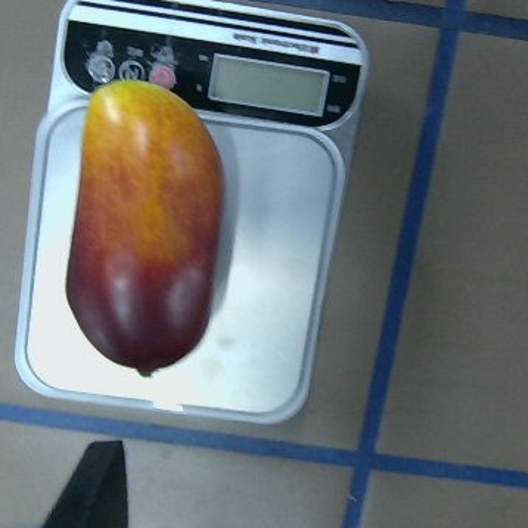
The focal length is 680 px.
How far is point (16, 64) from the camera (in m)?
0.342
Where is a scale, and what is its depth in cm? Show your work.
Pixel: (270, 78)
Edges: (153, 409), (217, 1)
Size in the image = sqrt((217 - 153)^2 + (409 - 1)^2) = 413 px
Real size ≈ 19.6 cm
Depth = focal length * real size / size in the image = 680 * 19.6 / 413 = 32.3 cm
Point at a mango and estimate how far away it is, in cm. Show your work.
Pixel: (149, 201)
Edges: (130, 366), (162, 89)
Size in the image = sqrt((162 - 130)^2 + (366 - 89)^2) = 279 px
Real size ≈ 10.8 cm
Depth = focal length * real size / size in the image = 680 * 10.8 / 279 = 26.3 cm
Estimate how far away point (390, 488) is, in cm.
37.4
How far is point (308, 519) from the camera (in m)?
0.375
